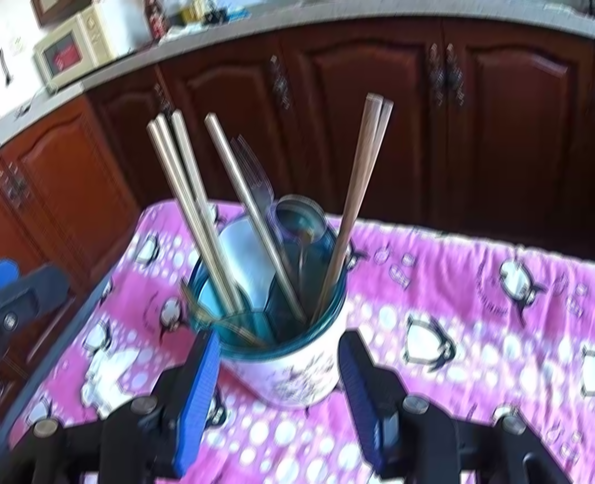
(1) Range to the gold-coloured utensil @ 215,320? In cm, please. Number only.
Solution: 24.6
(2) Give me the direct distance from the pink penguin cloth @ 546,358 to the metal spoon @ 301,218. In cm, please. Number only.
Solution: 26.8
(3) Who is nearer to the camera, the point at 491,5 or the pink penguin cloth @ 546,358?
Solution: pink penguin cloth @ 546,358
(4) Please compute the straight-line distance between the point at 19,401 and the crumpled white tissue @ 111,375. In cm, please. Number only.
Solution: 103.0
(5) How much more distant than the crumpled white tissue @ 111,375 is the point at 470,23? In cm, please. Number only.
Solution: 24.9
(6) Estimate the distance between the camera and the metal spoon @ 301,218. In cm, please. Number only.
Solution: 25.4
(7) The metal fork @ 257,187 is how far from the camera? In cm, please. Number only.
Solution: 26.4
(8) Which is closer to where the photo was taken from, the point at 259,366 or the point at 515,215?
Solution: point at 259,366
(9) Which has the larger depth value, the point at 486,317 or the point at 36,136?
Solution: point at 36,136
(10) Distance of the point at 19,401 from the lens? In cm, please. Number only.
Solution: 81.9
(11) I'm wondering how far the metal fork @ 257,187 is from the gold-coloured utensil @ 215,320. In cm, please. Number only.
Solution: 10.7
